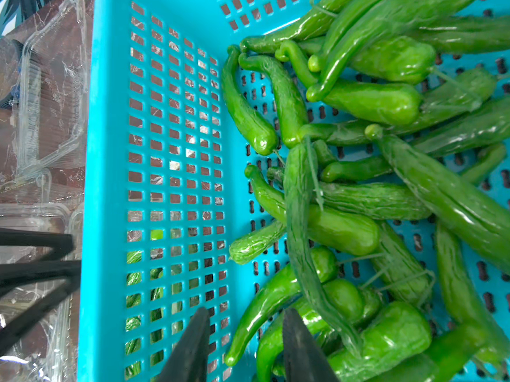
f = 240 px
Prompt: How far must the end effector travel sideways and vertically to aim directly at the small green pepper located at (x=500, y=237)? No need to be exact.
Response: Right: 115 mm and up: 21 mm

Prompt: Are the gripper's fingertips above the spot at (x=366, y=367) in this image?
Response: Yes

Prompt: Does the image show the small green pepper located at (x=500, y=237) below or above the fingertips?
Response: Above

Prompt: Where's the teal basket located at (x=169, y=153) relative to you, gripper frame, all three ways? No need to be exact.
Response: Left: 52 mm, up: 34 mm and forward: 91 mm

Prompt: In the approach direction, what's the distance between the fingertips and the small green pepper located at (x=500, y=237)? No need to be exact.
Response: 24 mm

